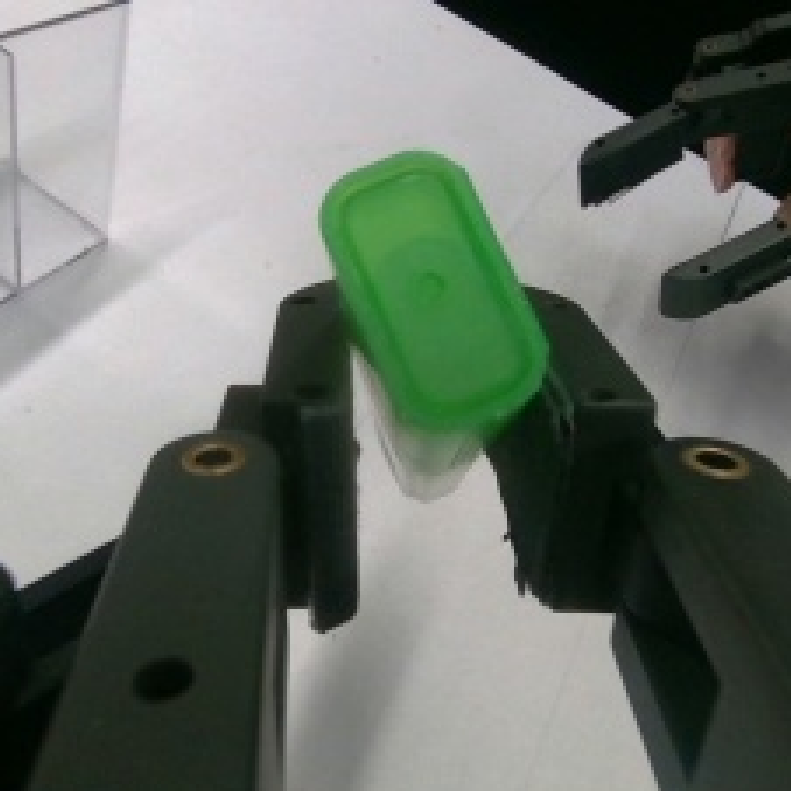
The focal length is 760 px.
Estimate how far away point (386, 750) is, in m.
0.188
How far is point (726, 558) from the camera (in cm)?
6.6
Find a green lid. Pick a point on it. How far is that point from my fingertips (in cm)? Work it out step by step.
Where the fingertips would meet: pixel (404, 387), depth ≈ 10.8 cm
Green lid: pixel (446, 323), depth ≈ 8.6 cm
Ahead = object depth − fingertip depth = 8.6 − 10.8 = -2.2 cm
Right of the fingertips ≈ 0.4 cm
Down from the fingertips ≈ -0.6 cm
Straight-line distance = √(ahead² + right² + down²) = √((-2.2)² + 0.4² + (-0.6)²) = 2.3 cm
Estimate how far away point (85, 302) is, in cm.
24.5
